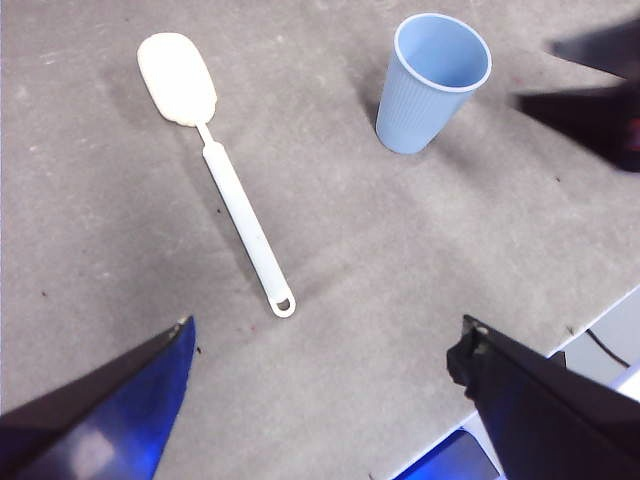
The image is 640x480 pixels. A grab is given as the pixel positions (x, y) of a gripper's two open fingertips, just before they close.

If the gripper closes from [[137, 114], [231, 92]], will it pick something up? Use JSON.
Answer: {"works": true}

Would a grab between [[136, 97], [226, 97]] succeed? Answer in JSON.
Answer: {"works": true}

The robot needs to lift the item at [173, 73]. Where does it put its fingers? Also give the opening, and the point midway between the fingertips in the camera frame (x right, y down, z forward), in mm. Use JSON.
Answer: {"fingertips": [[188, 163], [238, 150]], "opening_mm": 46, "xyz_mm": [-103, -76, 412]}

